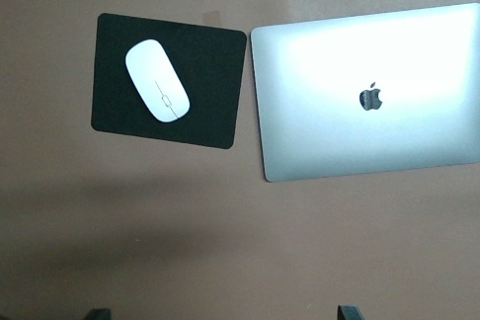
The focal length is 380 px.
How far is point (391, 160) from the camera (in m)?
0.535
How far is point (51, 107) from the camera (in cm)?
54.2
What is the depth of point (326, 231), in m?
0.561
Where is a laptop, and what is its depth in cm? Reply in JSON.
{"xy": [378, 92], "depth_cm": 51.8}
